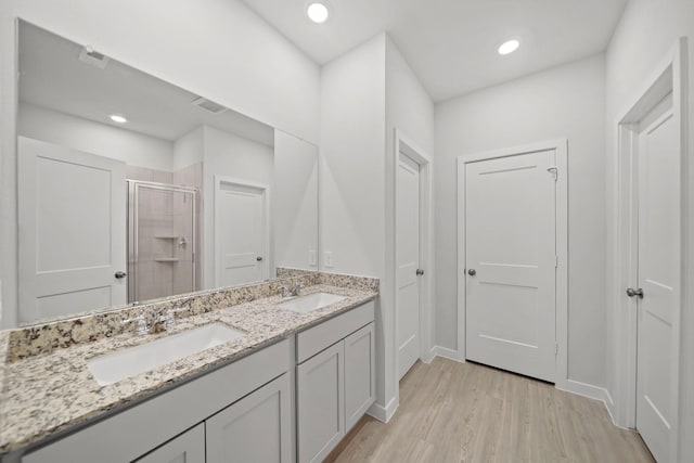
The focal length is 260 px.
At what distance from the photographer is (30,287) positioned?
0.98 metres

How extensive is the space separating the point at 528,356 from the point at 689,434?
1.38m

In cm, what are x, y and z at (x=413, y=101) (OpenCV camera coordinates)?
(60, -118, 239)

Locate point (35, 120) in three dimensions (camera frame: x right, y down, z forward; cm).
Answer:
(-118, -42, 100)

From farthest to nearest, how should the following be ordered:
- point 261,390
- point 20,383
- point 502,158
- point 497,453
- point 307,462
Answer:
point 502,158 > point 497,453 > point 307,462 > point 261,390 > point 20,383

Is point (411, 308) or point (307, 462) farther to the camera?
point (411, 308)

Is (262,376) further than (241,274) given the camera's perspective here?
No

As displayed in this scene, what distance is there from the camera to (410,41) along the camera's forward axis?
2.03m

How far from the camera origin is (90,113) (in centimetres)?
113

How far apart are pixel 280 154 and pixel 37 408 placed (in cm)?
167

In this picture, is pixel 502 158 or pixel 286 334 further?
pixel 502 158

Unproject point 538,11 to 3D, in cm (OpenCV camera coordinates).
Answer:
(126, -145, 173)

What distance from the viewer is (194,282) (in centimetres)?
146

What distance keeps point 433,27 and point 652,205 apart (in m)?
1.78

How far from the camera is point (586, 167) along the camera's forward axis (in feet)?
7.04

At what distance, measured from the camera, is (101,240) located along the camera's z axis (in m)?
1.15

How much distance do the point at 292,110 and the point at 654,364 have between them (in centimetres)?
282

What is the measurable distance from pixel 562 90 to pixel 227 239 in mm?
2912

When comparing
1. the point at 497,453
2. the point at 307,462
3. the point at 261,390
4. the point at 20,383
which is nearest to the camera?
the point at 20,383

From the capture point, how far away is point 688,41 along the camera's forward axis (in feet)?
3.57

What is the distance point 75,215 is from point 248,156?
94cm

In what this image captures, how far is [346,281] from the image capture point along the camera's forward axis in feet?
6.80

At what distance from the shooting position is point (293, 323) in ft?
4.21
